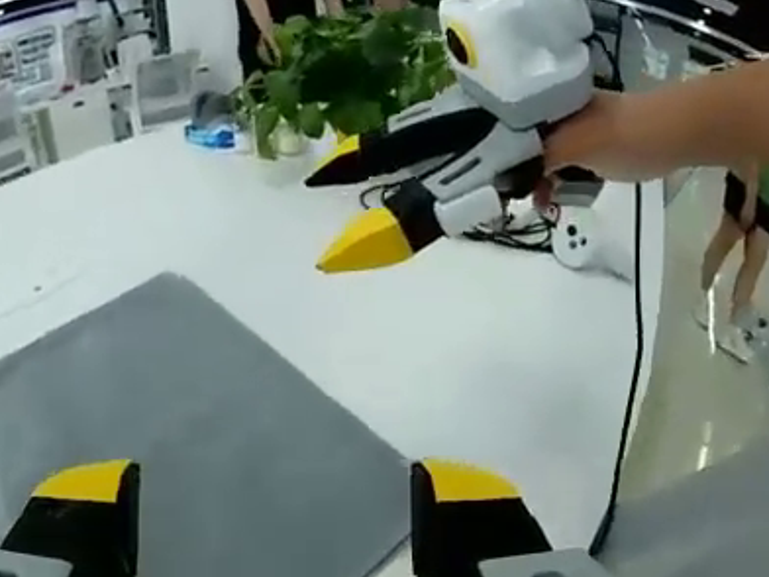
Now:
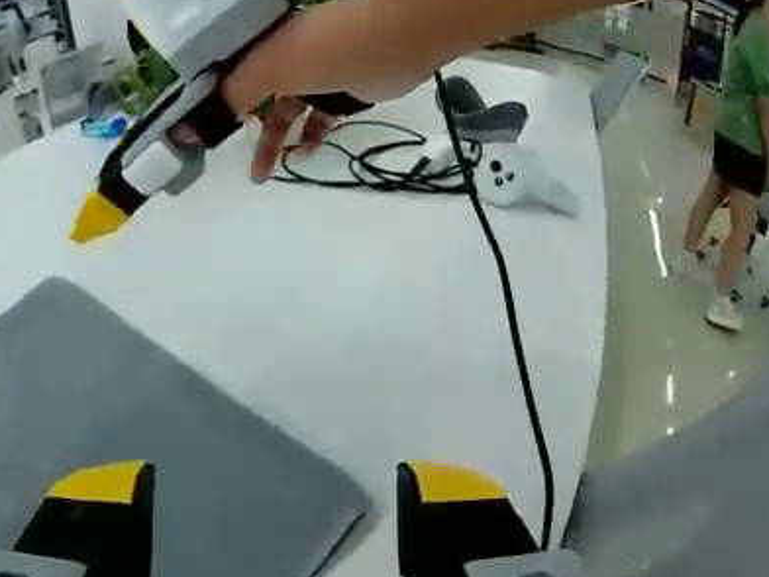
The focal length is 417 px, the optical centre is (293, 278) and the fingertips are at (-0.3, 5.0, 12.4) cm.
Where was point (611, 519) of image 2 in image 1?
[634, 540]
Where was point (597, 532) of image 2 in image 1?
[622, 551]
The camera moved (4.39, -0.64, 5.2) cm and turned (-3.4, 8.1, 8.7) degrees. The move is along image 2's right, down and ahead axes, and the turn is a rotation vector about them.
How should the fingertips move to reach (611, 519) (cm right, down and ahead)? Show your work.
In image 1: (634, 540)
Lens distortion: too large to triangulate
Depth by eye: about 16.2 cm
Right of the camera: about 19.1 cm
Down from the camera: about 14.5 cm
Offset = (right, down, depth) - fingertips = (19.1, 14.5, 16.2) - (-0.3, 5.0, 12.4) = (19.4, 9.5, 3.8) cm
Is that point where the fingertips would close? no
